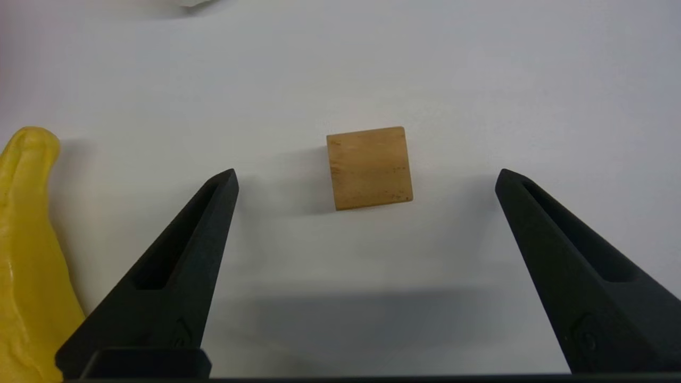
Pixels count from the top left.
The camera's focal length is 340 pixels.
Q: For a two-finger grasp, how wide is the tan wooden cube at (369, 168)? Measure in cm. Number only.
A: 2.8
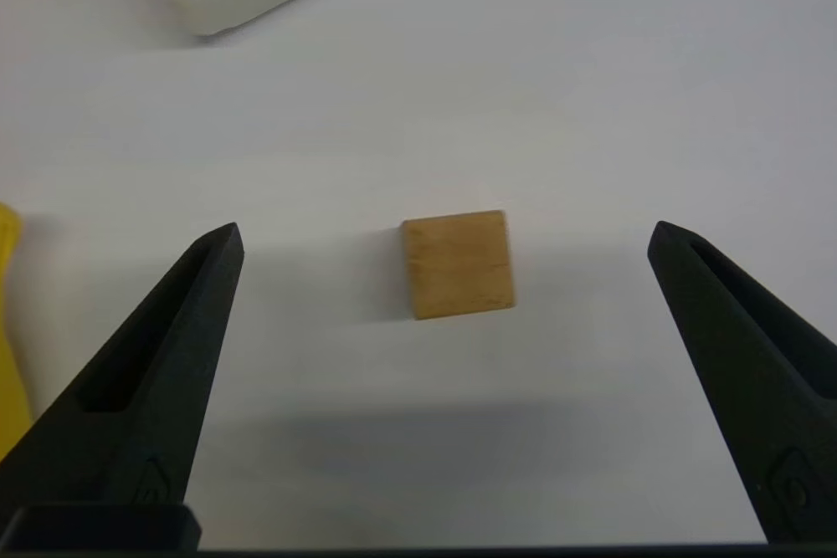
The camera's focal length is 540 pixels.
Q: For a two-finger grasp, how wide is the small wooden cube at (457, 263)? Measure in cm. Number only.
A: 2.9
